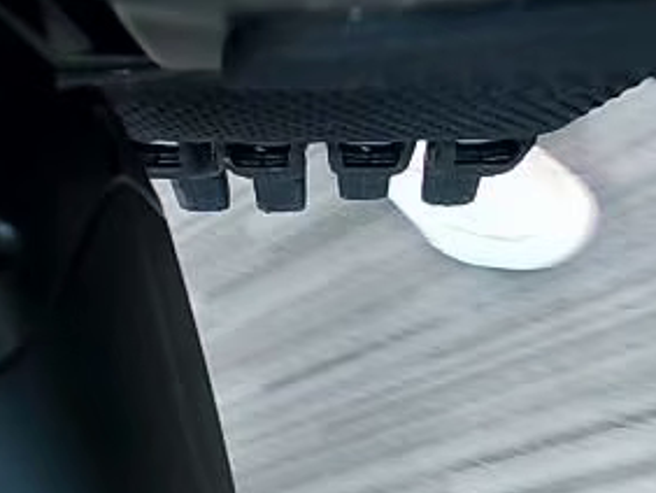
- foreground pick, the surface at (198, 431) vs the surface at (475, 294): the surface at (198, 431)
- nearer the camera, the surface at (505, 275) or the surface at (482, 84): the surface at (482, 84)
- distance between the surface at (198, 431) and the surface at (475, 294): 59.3 centimetres
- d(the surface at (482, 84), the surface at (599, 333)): 55.3 centimetres
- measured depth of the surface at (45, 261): 4.9 centimetres
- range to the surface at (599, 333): 57.3 centimetres
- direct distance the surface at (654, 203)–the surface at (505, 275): 13.2 centimetres
